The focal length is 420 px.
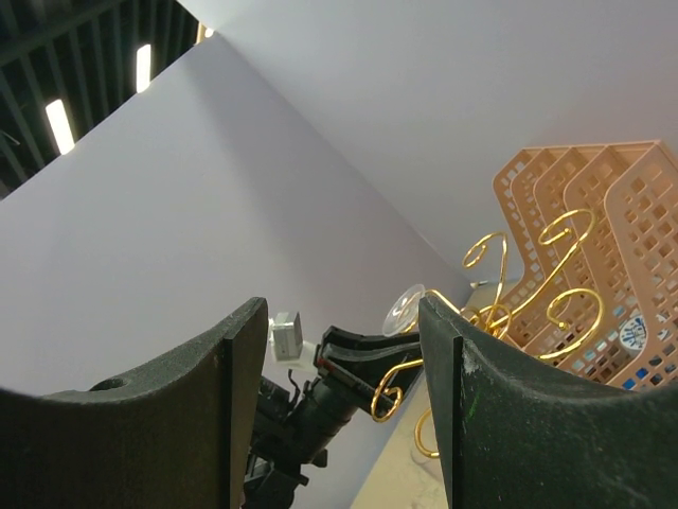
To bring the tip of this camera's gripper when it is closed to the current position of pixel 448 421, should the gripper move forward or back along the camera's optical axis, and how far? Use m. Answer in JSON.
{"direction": "back", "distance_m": 0.044}

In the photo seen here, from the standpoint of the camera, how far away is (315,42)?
846mm

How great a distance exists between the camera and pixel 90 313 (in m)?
0.792

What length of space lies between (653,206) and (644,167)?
45mm

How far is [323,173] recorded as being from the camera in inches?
40.86

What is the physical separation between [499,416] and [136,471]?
0.192ft

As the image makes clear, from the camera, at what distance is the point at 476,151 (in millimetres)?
816

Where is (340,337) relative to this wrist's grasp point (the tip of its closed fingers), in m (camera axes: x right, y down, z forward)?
(-0.005, 0.073, 0.326)

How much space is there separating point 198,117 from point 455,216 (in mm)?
636

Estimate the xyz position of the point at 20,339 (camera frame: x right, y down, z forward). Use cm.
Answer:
(-58.9, 14.4, 74.3)

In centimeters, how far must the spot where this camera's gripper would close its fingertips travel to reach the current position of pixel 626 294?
55.4

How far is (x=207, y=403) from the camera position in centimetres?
8.4

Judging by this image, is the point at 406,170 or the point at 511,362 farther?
the point at 406,170

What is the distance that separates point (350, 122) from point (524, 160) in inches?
15.96

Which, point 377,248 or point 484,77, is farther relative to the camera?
point 377,248

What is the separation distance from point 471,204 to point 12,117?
100.22 inches

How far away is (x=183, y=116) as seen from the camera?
3.035 ft

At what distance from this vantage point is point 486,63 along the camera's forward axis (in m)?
0.674

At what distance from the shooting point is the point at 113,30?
7.771 feet

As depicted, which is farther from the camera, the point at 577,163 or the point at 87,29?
the point at 87,29

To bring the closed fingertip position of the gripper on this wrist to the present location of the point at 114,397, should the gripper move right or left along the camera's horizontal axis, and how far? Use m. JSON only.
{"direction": "left", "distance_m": 0.033}

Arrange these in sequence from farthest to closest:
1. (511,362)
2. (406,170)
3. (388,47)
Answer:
(406,170), (388,47), (511,362)

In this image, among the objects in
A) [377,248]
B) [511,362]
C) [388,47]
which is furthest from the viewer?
[377,248]

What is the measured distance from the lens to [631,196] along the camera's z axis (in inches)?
17.41

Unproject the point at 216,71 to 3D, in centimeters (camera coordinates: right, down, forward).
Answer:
(-30.4, -44.2, 96.9)

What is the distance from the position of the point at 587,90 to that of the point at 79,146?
92.7 centimetres

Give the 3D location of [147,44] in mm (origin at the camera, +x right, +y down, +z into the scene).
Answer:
(-1305, -1421, 2704)
